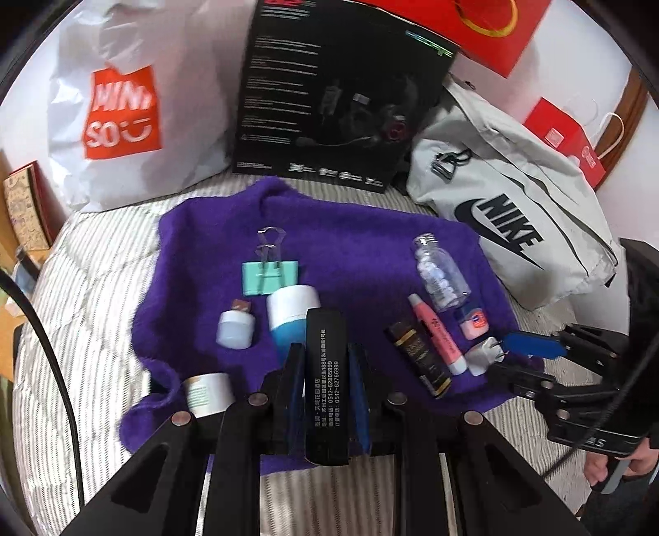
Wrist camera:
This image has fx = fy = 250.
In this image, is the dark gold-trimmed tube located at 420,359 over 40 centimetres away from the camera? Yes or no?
no
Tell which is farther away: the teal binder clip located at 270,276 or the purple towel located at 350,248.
the purple towel
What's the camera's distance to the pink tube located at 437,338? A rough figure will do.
21 centimetres
